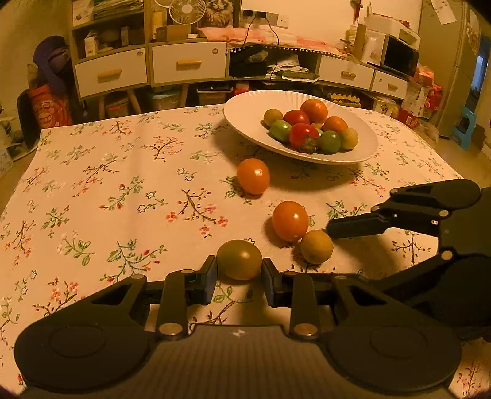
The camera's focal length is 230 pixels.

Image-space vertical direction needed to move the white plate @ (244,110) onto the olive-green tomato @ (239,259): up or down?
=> down
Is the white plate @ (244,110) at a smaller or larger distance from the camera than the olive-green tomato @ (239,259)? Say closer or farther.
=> farther
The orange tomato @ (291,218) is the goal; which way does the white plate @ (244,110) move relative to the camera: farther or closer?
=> closer
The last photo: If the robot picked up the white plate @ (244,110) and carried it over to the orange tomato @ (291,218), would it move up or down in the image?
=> down
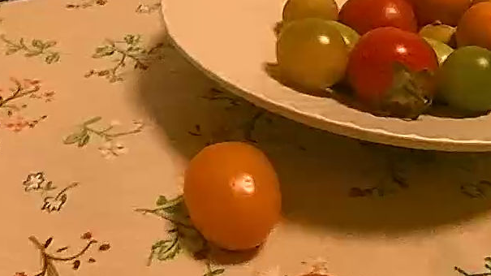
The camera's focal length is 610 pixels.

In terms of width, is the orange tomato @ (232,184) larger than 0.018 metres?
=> Yes
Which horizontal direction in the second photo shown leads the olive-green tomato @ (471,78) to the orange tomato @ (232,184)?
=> left
